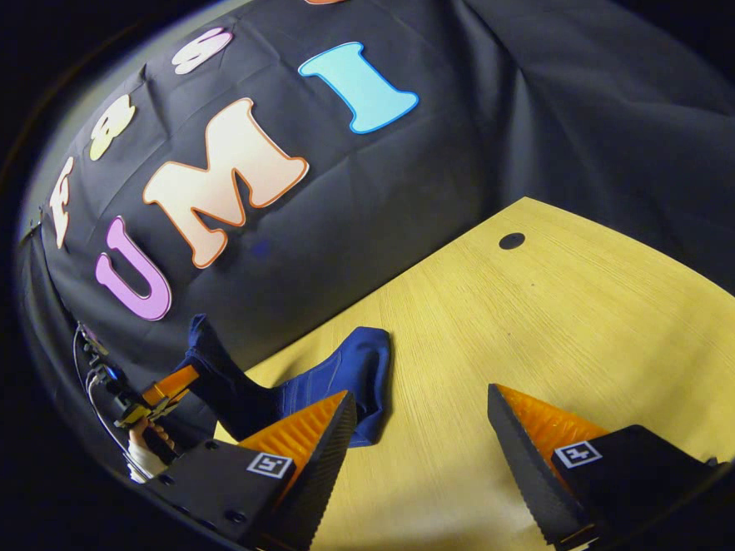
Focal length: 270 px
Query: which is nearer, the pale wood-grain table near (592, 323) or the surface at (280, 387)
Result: the pale wood-grain table near (592, 323)
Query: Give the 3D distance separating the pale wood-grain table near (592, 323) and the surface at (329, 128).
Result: 62.9 cm
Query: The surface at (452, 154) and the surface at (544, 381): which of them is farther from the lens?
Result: the surface at (452, 154)
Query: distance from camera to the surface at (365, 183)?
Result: 56.2 cm
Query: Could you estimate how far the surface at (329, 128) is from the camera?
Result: 50.2 cm
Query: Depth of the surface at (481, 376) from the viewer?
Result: 30.4 cm
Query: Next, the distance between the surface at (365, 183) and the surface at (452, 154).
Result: 22.4 cm
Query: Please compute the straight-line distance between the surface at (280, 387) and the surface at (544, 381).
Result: 53.0 cm
